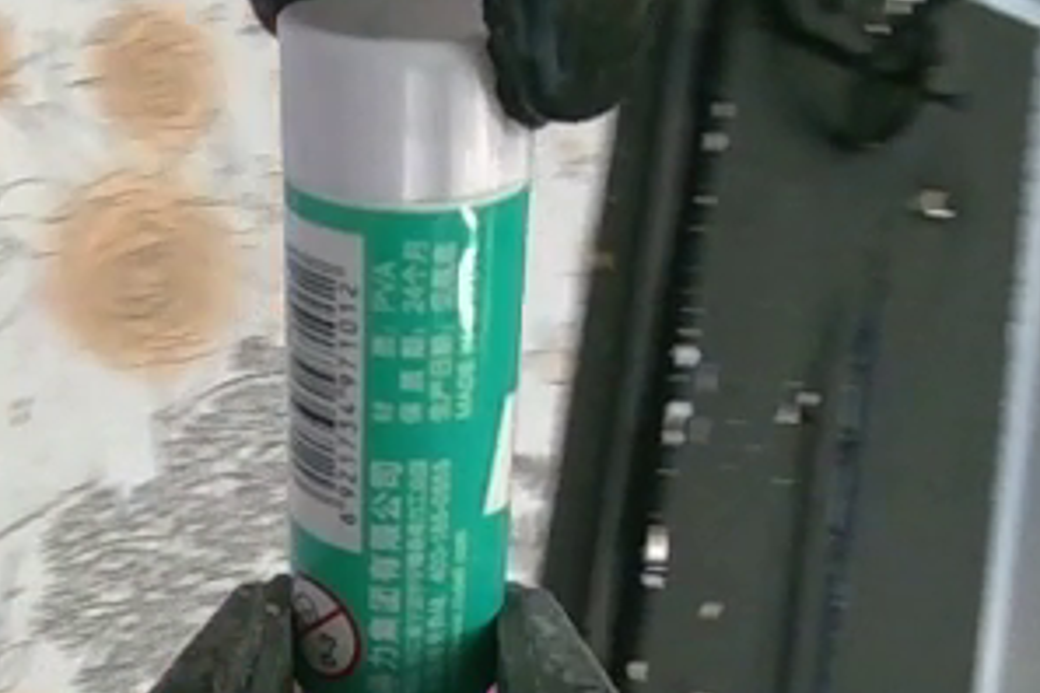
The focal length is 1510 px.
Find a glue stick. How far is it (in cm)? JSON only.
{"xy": [404, 145], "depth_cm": 10.9}
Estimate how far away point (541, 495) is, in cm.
36.0
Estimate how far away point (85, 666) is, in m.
0.303
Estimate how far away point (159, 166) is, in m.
0.316
